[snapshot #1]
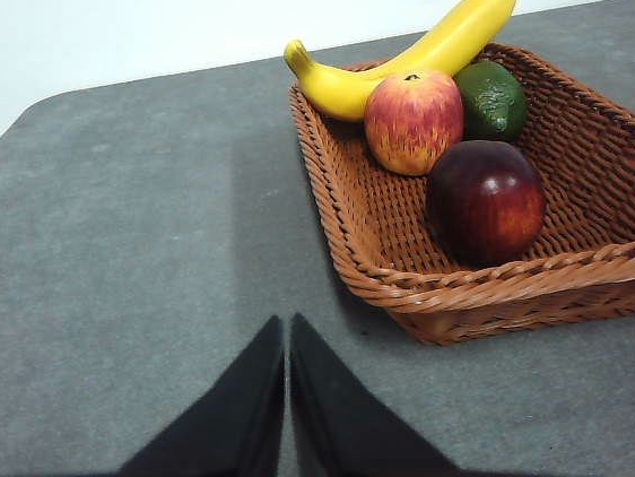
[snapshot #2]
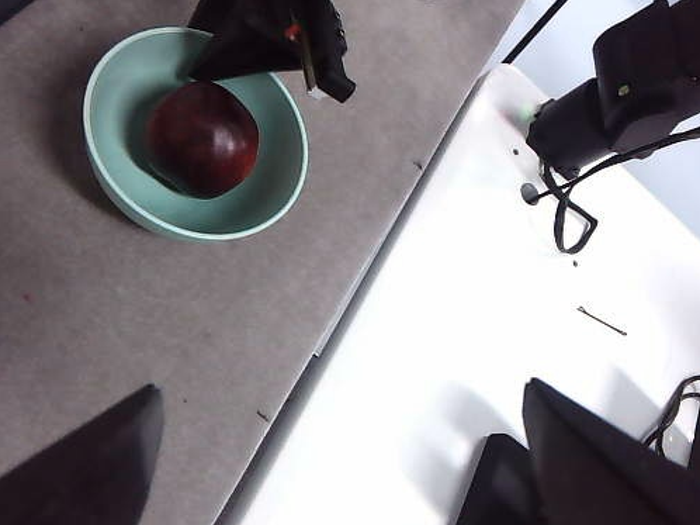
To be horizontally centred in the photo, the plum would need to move right.
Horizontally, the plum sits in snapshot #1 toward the right.
